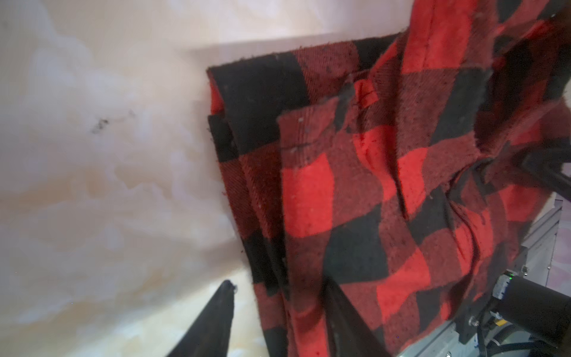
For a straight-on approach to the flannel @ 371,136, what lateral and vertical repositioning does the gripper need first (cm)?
4.7 to the right, 6.1 up

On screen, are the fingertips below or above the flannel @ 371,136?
below

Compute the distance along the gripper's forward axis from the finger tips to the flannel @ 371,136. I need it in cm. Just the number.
3.5

